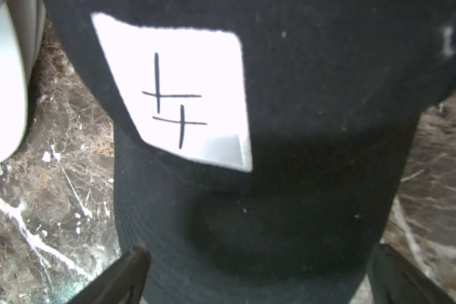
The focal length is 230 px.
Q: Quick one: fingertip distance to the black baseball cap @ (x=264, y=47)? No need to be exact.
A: 8 cm.
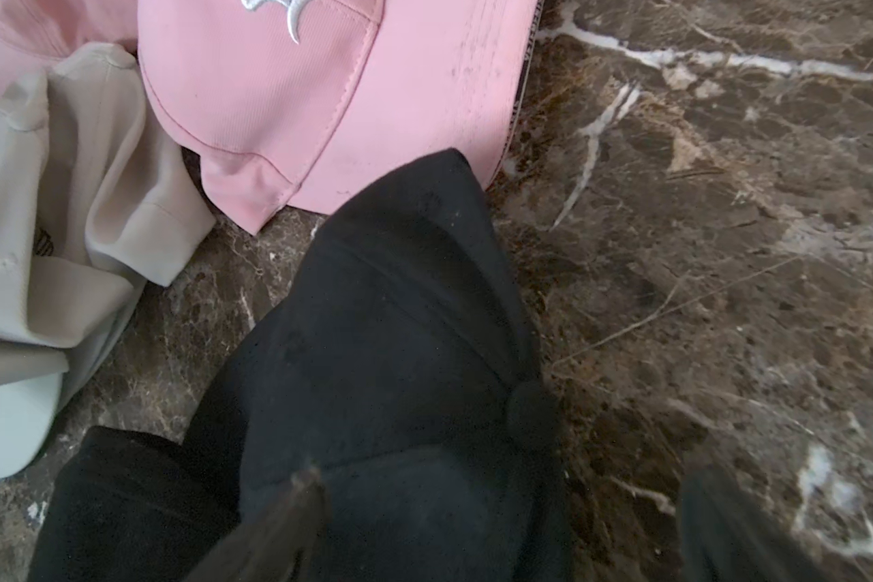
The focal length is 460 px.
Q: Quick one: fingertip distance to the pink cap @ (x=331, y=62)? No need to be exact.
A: 18 cm.
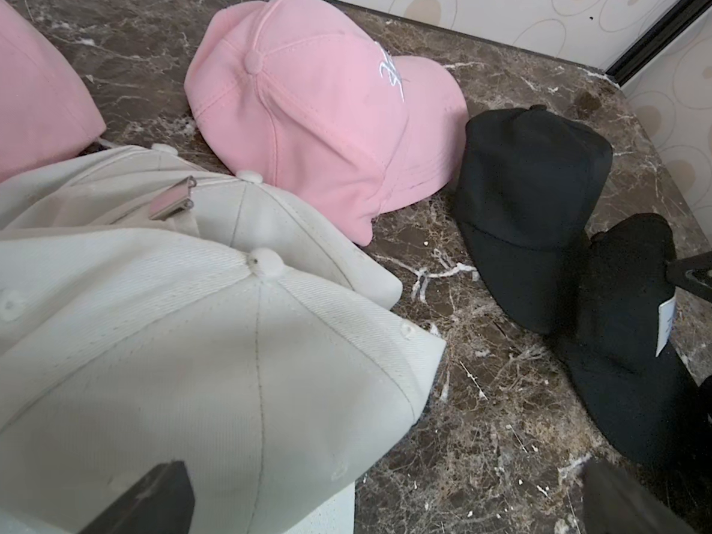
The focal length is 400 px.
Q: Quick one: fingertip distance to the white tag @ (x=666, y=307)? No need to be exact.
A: 34 cm.
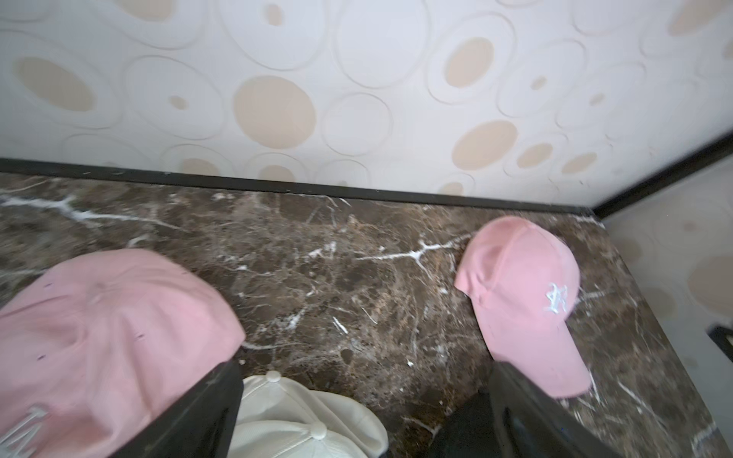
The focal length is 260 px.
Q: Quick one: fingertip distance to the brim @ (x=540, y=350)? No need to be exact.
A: 38 cm.
